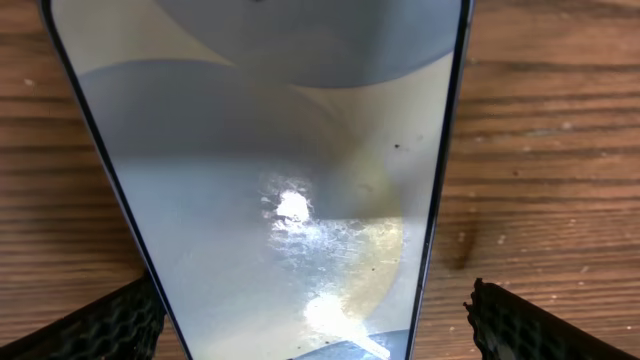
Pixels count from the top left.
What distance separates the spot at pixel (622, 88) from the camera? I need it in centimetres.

7.6

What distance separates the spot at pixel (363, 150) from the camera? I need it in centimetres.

7.9

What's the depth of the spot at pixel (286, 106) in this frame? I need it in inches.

2.8

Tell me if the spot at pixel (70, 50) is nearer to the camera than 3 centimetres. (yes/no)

no

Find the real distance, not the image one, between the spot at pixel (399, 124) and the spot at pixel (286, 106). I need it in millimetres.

26

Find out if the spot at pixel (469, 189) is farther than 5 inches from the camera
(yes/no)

no

